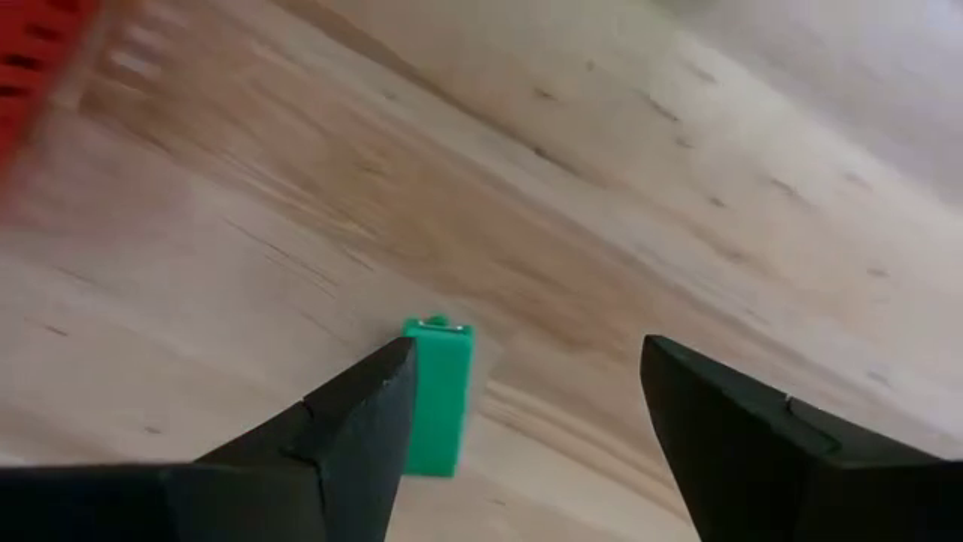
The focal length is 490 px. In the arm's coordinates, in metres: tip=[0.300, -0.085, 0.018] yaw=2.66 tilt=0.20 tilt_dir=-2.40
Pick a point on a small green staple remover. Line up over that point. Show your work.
Small green staple remover: pixel (437, 395)
Where the gripper would land: (520, 321)
Offset right in the picture ≈ -0.023 m
Offset up in the picture ≈ -0.014 m
Picture right, in the arm's axes = (cos(yaw), sin(yaw)) = (cos(2.66), sin(2.66)) = (-0.886, 0.463)
Picture up, in the arm's axes = (-sin(yaw), cos(yaw)) = (-0.463, -0.886)
Move = offset right × picture right + offset up × picture up = -0.023 × (-0.886, 0.463) + (-0.014) × (-0.463, -0.886) = (0.027, 0.002) m
New position = tip + move = (0.300, -0.085) + (0.027, 0.002) = (0.327, -0.083) m
Distance to move = √(0.027² + 0.002²) = 0.027 m
Lined up before moving (within 0.02 m)? 0.027 ≥ 0.02, so no
